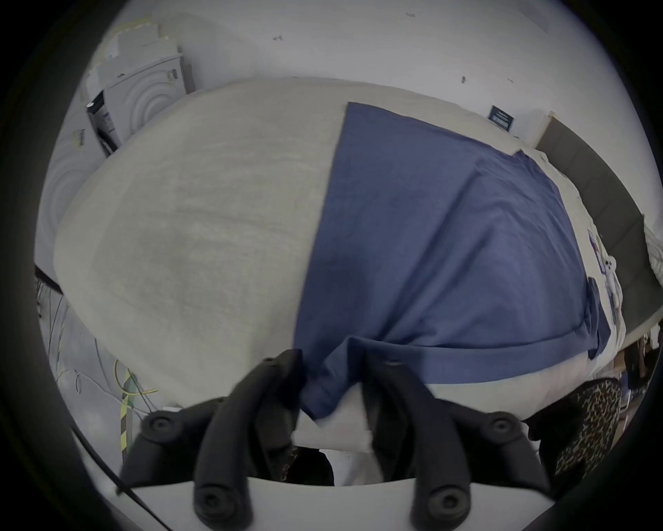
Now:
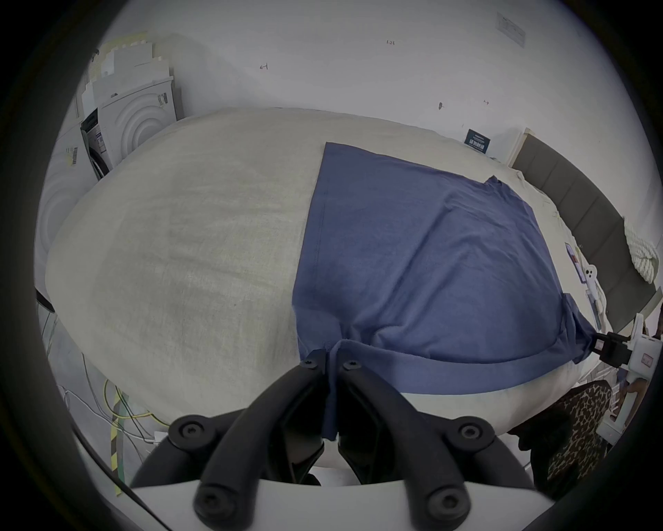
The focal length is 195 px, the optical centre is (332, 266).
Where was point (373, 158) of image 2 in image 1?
[398, 119]
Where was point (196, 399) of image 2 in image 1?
[194, 367]
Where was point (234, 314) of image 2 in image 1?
[245, 265]
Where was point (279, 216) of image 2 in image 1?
[299, 165]
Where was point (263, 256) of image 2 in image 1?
[281, 203]
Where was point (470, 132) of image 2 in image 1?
[494, 108]
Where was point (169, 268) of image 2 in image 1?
[175, 221]
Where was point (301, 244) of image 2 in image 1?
[324, 191]
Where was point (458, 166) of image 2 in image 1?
[484, 137]
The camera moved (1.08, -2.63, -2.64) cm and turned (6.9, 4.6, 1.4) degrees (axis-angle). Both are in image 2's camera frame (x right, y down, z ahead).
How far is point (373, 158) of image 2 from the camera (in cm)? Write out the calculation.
Match in image 1: (398, 119)
Lens distortion: too large to triangulate
Depth ≈ 38.3 cm
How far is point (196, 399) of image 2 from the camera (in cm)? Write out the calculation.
Match in image 1: (194, 367)
Lens distortion: too large to triangulate
Depth ≈ 11.1 cm
